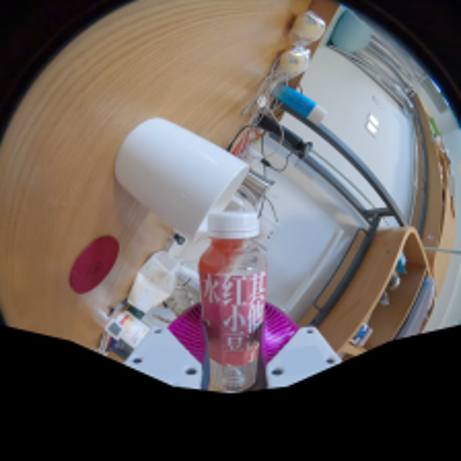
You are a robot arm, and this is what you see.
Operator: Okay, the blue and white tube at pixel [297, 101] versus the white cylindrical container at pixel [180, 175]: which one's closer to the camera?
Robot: The white cylindrical container
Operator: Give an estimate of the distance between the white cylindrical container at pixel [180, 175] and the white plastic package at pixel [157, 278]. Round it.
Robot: 12 inches
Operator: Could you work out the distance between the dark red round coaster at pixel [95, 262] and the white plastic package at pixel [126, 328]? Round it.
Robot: 11 inches
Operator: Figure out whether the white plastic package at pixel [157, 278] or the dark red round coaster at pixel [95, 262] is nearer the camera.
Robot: The dark red round coaster
